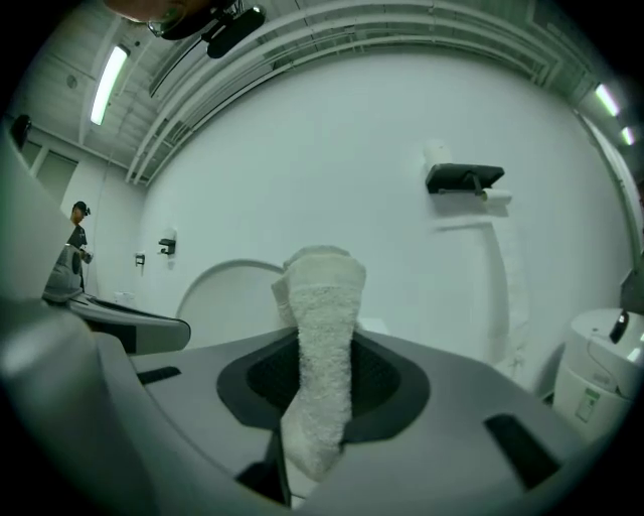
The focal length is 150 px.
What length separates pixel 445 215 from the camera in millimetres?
407

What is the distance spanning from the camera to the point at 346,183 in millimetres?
525

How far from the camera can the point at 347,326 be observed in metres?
0.081

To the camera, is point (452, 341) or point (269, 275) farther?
point (452, 341)

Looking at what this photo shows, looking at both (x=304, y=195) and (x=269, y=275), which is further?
(x=304, y=195)

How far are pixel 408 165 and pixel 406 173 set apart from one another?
39 mm

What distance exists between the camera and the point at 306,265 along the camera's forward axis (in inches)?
3.84

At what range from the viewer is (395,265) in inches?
17.28

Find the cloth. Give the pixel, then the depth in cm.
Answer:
(322, 287), 8.9 cm

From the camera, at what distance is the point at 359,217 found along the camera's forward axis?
49.4 cm

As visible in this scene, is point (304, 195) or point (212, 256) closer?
point (304, 195)

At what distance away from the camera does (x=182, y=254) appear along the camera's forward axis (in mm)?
770

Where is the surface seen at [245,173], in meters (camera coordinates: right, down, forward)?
(-0.401, -0.421, 0.685)

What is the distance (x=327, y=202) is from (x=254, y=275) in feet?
1.441

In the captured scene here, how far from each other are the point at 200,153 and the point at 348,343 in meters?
1.554

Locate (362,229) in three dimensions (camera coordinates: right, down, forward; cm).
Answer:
(13.2, -8.5, 48.6)

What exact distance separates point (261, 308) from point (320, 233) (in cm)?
39.8

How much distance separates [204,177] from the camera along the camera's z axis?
80.2 cm
